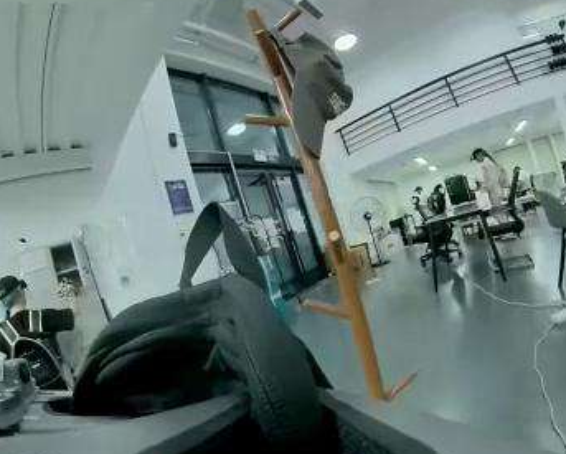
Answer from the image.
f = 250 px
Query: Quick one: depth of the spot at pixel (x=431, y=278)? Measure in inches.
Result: The camera is 110.8 inches from the spot at pixel (x=431, y=278).
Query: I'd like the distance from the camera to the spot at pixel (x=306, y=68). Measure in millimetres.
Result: Depth: 398 millimetres.
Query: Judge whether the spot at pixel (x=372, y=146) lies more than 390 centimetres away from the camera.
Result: Yes
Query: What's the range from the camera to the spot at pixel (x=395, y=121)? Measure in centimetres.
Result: Around 544.0 centimetres.
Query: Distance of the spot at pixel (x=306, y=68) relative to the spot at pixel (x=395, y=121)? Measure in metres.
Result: ~6.082 metres
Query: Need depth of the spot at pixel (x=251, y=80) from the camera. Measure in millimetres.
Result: The depth is 4866 millimetres.
